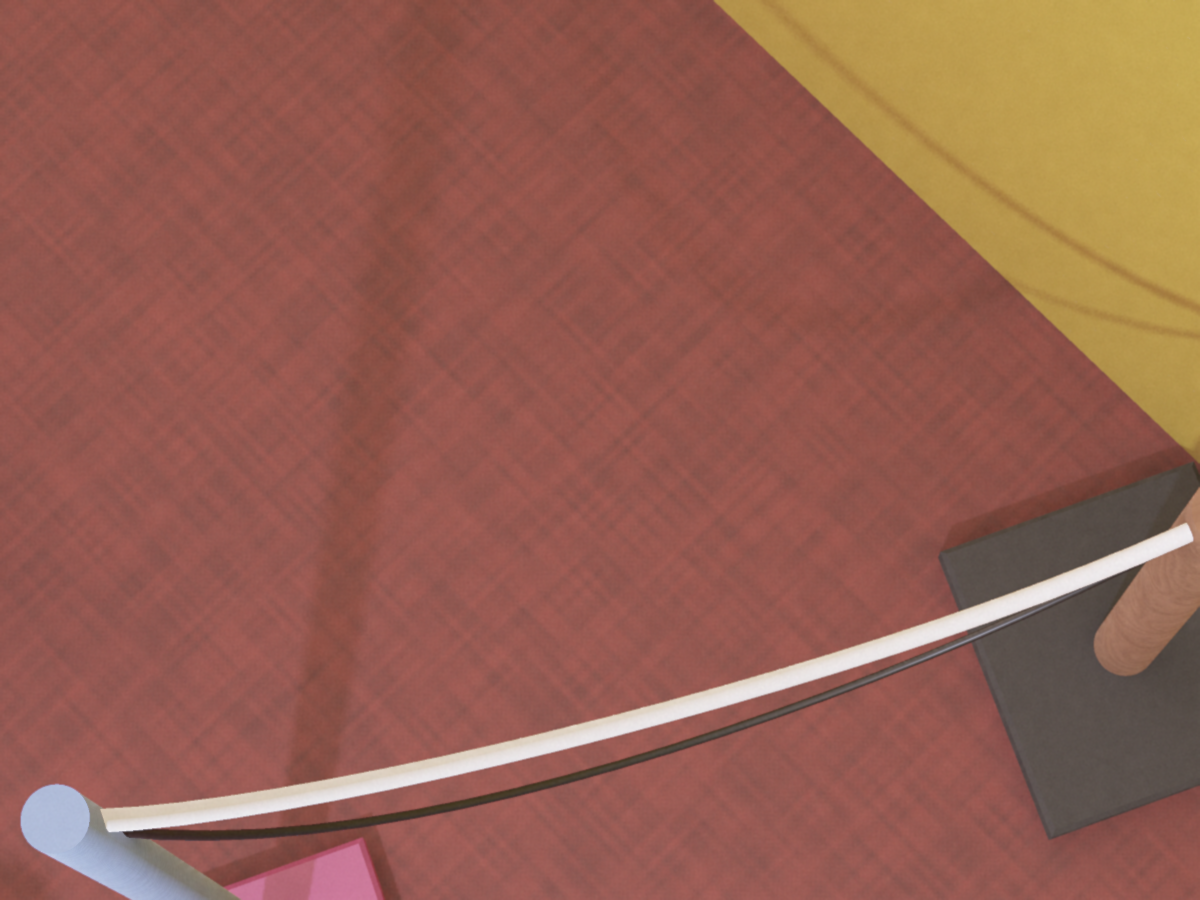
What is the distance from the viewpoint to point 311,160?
1248mm

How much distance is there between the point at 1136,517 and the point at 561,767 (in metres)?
0.243

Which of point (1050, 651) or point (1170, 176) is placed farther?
point (1050, 651)

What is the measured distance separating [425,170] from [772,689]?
0.374 m

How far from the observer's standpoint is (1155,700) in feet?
3.840

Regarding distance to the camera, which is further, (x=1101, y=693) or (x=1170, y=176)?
(x=1101, y=693)

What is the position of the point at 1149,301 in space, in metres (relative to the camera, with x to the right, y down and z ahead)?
(0.200, -0.054, 1.112)

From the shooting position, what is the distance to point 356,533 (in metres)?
1.211

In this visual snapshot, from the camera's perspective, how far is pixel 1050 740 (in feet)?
3.832

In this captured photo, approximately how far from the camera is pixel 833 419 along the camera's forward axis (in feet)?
3.989

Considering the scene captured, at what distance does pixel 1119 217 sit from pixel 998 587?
177 mm

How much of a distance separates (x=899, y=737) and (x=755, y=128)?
0.255 meters

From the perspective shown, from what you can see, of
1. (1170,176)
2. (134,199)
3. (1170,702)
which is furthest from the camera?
(134,199)

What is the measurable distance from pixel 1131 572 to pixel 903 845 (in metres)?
0.137

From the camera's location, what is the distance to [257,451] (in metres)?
1.220

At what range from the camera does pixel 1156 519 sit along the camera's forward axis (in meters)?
1.187

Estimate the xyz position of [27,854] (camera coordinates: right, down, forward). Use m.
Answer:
(-0.222, 0.157, 1.184)

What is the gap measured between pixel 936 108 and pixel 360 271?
0.249m

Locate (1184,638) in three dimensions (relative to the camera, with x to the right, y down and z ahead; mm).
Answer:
(225, 72, 1176)

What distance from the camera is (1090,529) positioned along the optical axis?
118.7 cm

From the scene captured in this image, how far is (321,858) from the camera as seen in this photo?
3.824ft

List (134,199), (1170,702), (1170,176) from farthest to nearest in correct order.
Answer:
(134,199), (1170,702), (1170,176)
